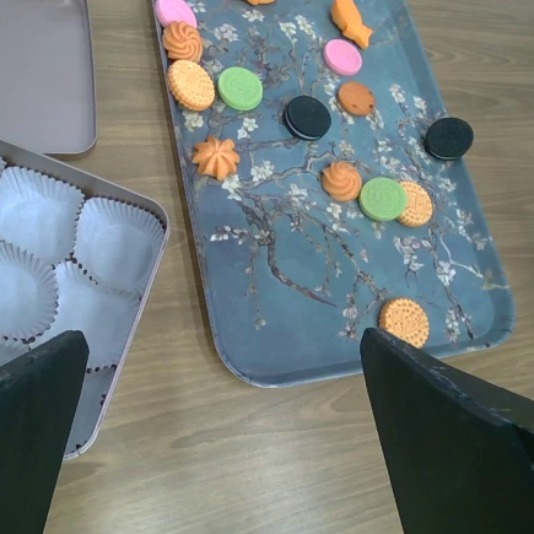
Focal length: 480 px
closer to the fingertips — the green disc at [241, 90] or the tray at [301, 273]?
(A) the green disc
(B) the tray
(B) the tray
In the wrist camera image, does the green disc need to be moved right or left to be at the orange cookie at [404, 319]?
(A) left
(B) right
(B) right
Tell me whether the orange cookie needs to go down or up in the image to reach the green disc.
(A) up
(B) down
(A) up
